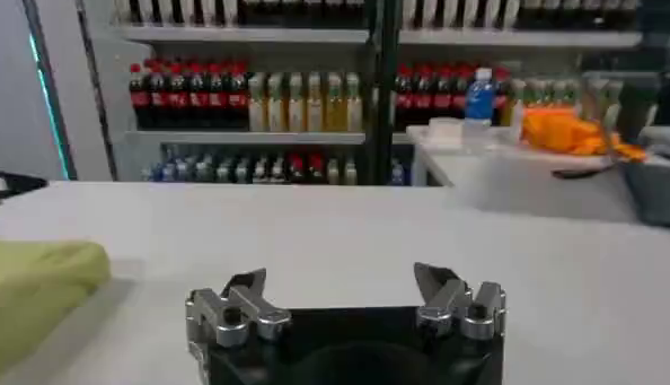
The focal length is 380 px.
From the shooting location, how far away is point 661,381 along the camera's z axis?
0.304 m

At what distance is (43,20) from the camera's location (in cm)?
182.4

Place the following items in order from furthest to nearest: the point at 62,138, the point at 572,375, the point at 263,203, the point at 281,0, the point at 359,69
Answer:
the point at 62,138
the point at 359,69
the point at 281,0
the point at 263,203
the point at 572,375

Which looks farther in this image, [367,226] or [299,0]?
[299,0]

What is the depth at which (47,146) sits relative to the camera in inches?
79.72

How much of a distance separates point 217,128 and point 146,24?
16.85 inches

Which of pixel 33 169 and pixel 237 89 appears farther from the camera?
pixel 33 169

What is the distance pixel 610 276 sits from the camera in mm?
446

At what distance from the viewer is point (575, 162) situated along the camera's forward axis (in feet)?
2.947

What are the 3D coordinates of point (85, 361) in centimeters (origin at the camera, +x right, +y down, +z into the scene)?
(-21.3, 14.4, 31.2)

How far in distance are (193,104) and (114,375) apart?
1.226 meters

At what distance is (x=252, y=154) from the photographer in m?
1.661

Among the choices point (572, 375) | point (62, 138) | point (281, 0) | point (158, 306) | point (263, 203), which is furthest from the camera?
point (62, 138)

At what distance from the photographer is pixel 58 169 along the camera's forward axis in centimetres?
207.0

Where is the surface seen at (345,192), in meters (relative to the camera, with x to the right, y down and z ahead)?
(0.020, 0.000, 0.687)

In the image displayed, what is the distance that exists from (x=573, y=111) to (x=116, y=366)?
49.03 inches

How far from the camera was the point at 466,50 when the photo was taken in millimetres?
1595

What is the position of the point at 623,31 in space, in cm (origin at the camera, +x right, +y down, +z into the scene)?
(106.0, -59.2, 136.9)

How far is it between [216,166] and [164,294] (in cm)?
118.4

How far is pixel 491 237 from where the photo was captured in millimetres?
531

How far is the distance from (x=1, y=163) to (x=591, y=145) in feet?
9.016

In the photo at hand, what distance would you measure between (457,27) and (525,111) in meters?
0.480
